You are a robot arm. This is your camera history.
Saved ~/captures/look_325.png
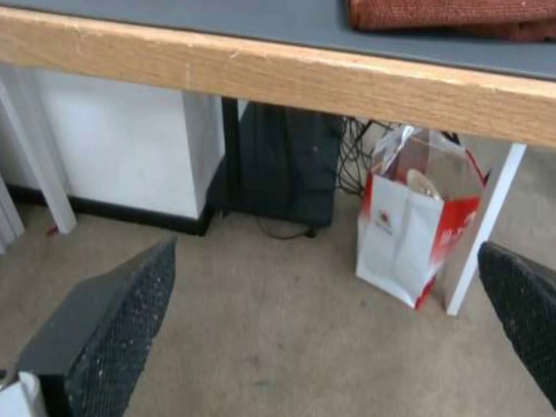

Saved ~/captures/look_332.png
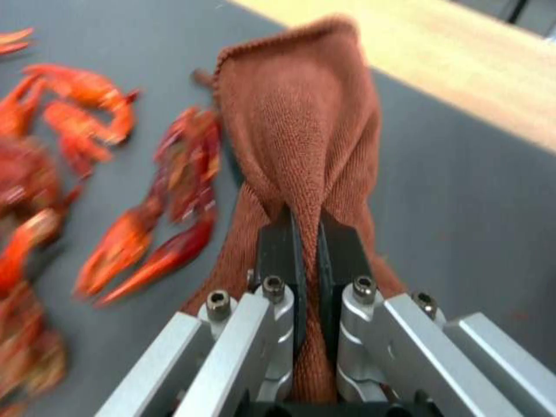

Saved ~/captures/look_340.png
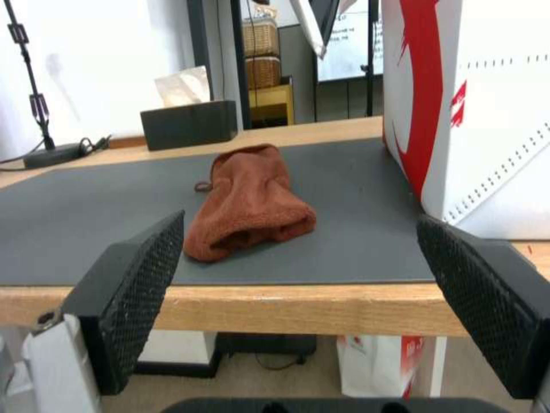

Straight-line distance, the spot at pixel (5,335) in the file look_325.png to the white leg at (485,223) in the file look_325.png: 1302 mm.
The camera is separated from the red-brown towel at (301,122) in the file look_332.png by 138 mm.
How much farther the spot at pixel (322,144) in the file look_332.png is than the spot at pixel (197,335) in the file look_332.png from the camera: 60 mm.
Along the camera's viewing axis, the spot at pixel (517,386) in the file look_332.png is 61 mm out.
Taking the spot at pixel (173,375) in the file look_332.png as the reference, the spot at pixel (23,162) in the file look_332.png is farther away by 94 mm.
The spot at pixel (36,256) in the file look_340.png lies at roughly 290 mm from the camera.
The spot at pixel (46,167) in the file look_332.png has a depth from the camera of 164 mm.
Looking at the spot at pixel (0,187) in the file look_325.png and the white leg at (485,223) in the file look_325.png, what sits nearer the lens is the white leg at (485,223) in the file look_325.png.
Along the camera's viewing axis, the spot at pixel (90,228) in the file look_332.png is 157 mm out.
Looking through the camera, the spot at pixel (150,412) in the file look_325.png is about 848 mm away.
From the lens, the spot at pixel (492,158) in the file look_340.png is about 202 mm away.
